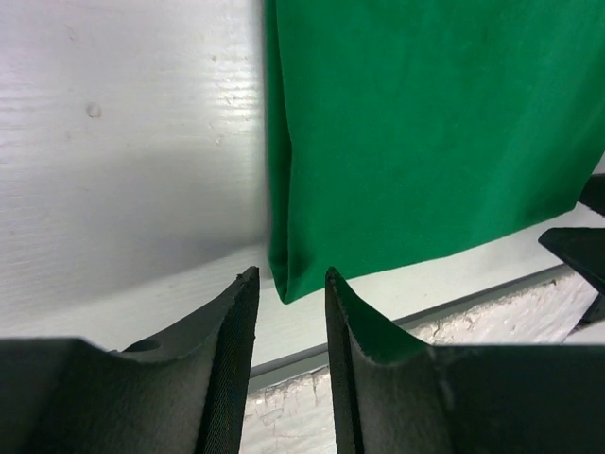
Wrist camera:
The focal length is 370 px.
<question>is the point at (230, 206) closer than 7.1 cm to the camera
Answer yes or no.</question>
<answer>no</answer>
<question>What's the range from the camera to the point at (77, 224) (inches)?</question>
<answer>About 5.0 in from the camera.</answer>
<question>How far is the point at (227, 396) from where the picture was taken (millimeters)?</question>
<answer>Roughly 85 mm from the viewpoint.</answer>
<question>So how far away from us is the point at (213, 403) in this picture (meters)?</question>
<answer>About 0.073 m.</answer>
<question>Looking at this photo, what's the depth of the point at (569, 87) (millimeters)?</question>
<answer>About 188 mm.</answer>
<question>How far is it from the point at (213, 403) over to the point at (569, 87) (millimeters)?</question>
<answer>220 mm</answer>
